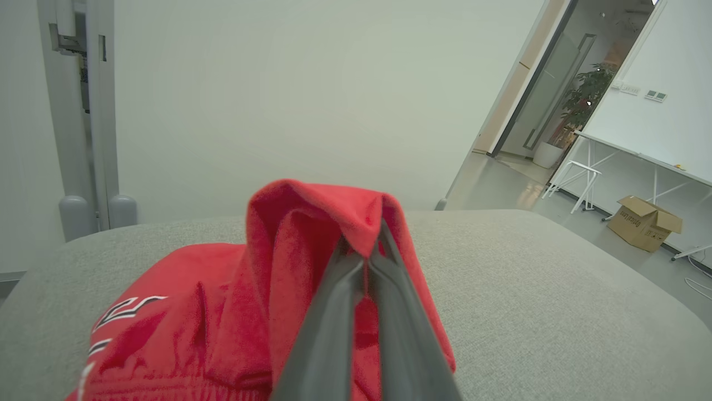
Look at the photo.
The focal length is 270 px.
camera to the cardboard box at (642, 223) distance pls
200.1 centimetres

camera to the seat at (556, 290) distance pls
41.3 centimetres

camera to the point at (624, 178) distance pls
254.0 centimetres

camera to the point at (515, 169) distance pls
359.2 centimetres

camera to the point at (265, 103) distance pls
52.9 centimetres

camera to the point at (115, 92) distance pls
40.6 centimetres

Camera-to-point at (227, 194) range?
59.0 centimetres

